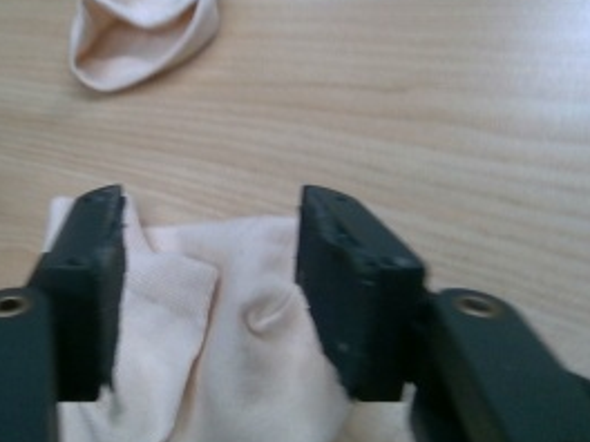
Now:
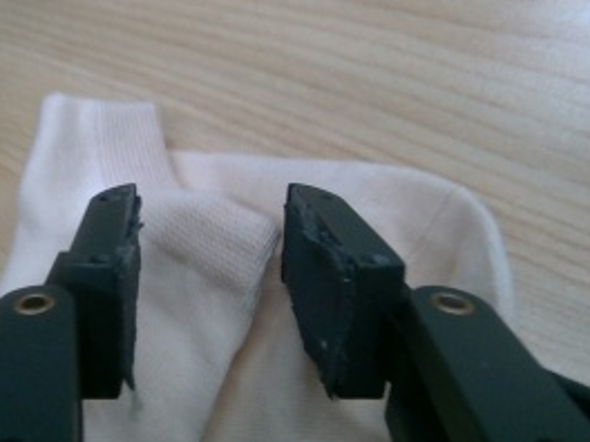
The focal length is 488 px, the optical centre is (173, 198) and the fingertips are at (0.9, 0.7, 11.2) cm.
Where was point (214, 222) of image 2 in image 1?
[173, 272]
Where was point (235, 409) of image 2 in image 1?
[199, 412]
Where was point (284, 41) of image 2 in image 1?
[231, 139]
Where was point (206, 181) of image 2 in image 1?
[170, 246]
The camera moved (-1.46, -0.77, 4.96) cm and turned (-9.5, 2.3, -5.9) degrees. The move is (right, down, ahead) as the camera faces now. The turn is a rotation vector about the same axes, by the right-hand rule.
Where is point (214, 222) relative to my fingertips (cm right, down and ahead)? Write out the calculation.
In image 1: (173, 272)
Lens distortion: small
Without the rotation = (173, 272) rotated by (9.5, -2.3, 5.9) degrees = (150, 189)
Disparity in x = 150 - 214 = -64 px
Pixels from centre = 150 - 173 = -23 px
Depth = (focal length * move right - pixels from centre * move ahead) / disparity = (488 * (-1.46) - (-23) * 4.96) / (-64) = (-712.48 - (-114.08)) / (-64) = -598.4 / (-64) = 9.3 cm
Right of the camera = (x - centre x) * depth / focal length = (214 - 173) * 9.3 / 488 = 0.8 cm
Down from the camera = (y - centre y) * depth / focal length = (222 - 198) * 9.3 / 488 = 0.5 cm
From the fingertips = (right, down, depth) - fingertips = (0.8, 0.5, 9.3) - (0.9, 0.7, 11.2) = (-0.1, -0.2, -1.9) cm
Would the fingertips close on that exact spot? yes
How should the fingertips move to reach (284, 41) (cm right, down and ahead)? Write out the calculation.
In image 1: (231, 139)
Lens distortion: small
Without the rotation = (231, 139) rotated by (9.5, -2.3, 5.9) degrees = (223, 61)
Disparity in x = 223 - 284 = -61 px
Pixels from centre = 223 - 173 = 50 px
Depth = (focal length * move right - pixels from centre * move ahead) / disparity = (488 * (-1.46) - 50 * 4.96) / (-61) = (-712.48 - 248) / (-61) = -960.48 / (-61) = 15.7 cm
Right of the camera = (x - centre x) * depth / focal length = (284 - 173) * 15.7 / 488 = 3.6 cm
Down from the camera = (y - centre y) * depth / focal length = (41 - 198) * 15.7 / 488 = -5.1 cm
From the fingertips = (right, down, depth) - fingertips = (3.6, -5.1, 15.7) - (0.9, 0.7, 11.2) = (2.7, -5.8, 4.5) cm
Would the fingertips close on that exact spot? no
